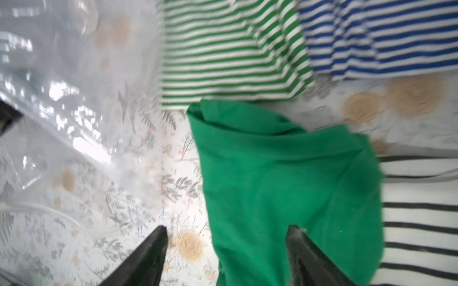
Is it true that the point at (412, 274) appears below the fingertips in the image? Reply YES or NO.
YES
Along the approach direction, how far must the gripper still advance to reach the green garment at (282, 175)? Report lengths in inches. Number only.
2.6
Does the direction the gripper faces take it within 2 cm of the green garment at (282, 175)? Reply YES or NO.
NO
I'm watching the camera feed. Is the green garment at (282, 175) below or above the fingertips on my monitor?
above
